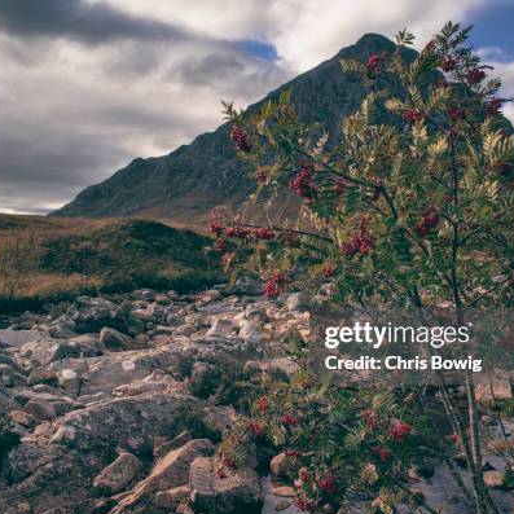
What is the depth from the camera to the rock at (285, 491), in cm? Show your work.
Edges: (271, 491), (296, 491)
Real size across the line of sight ≈ 36.2 cm
Size in pixels = 296 - 271 = 25 px
Focal length ≈ 460 px
Distance = focal length · real size / size in pixels = 460 · 36.2 / 25 = 666.1 cm
